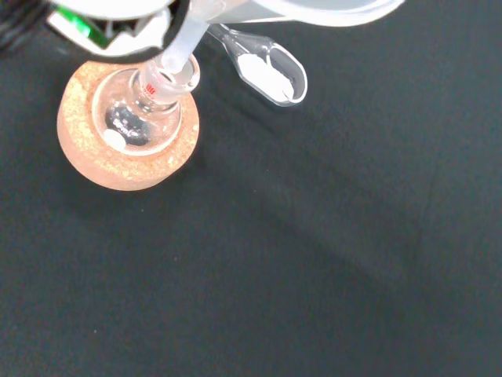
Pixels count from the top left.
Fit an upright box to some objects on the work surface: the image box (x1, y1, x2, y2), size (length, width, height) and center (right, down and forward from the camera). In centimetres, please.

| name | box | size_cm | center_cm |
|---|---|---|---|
| glass weighing funnel | [208, 24, 307, 107] | [8.3, 3.2, 1.8] | [0.6, -9.2, 35.2] |

